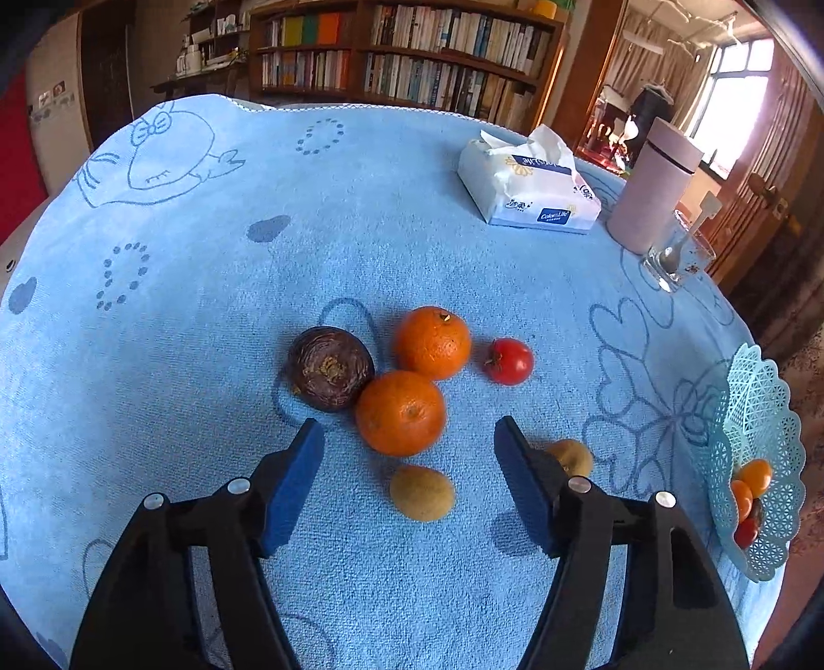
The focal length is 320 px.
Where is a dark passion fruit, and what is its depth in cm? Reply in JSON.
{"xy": [331, 367], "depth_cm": 14.1}
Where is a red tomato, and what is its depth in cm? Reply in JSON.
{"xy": [509, 362], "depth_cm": 16.2}
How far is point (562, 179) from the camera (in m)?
0.241
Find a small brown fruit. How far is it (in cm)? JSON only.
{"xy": [421, 492], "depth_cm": 11.7}
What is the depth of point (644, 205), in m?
0.246
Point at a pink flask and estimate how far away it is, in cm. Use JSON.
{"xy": [653, 191], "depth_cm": 22.9}
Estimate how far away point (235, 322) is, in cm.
16.5
